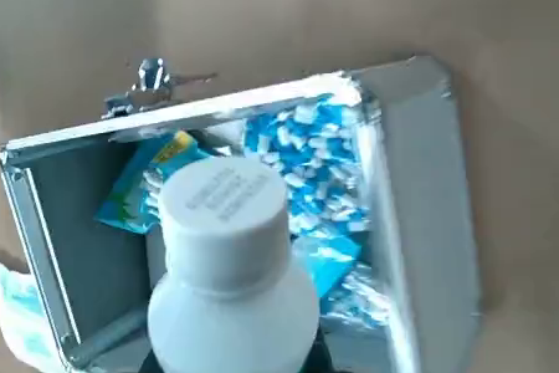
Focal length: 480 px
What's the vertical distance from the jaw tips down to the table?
The tips are 165 millimetres up.
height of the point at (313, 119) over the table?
It's 23 millimetres up.
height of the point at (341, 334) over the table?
Its height is 38 millimetres.
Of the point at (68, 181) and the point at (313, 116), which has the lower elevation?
The point at (313, 116) is lower.
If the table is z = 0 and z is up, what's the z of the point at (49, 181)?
It's 96 millimetres up.
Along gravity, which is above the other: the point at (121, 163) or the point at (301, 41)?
It's the point at (121, 163).
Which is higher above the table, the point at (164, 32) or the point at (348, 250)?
The point at (348, 250) is higher.
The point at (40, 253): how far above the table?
Its height is 112 millimetres.
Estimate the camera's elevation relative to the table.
It's 273 millimetres up.
